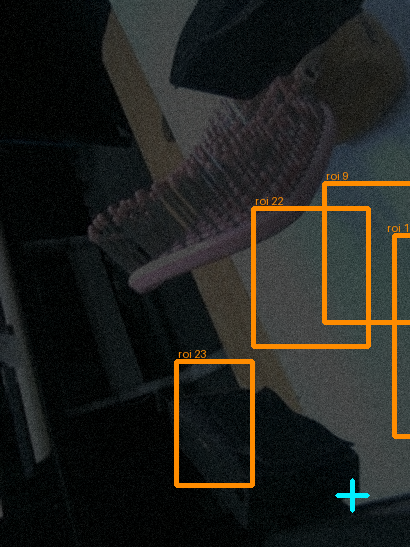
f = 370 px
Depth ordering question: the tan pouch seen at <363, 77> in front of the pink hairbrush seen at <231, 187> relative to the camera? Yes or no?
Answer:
No.
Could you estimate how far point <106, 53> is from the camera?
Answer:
0.591 m.
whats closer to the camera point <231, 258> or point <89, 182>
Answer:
Point <231, 258>.
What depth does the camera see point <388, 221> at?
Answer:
0.241 m.
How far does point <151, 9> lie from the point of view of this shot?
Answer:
0.431 m.
